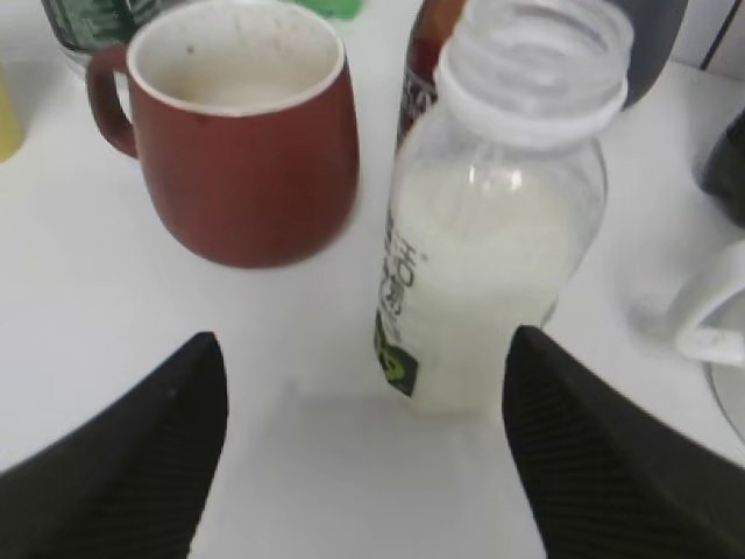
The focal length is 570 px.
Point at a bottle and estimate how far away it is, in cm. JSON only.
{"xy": [497, 192], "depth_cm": 12.7}
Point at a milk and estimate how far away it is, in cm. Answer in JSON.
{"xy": [484, 245], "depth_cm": 13.4}
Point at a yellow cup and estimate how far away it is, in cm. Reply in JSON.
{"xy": [12, 133], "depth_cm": 27.4}
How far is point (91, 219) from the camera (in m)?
0.253
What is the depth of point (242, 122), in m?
0.182
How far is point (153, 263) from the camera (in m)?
0.240
